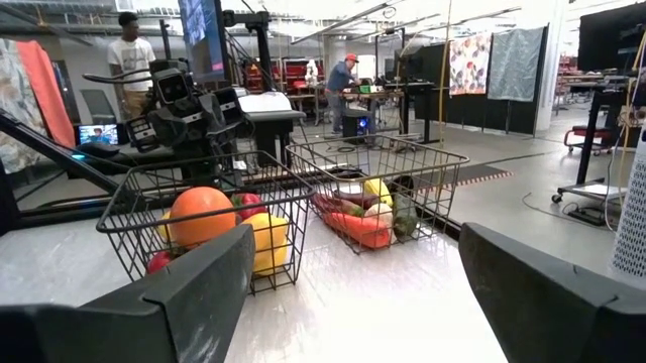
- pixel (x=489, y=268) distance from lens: 9 cm
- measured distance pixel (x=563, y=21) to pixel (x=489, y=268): 667 cm
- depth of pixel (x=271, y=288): 41 cm
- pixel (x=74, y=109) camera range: 532 cm
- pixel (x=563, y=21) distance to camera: 505 cm
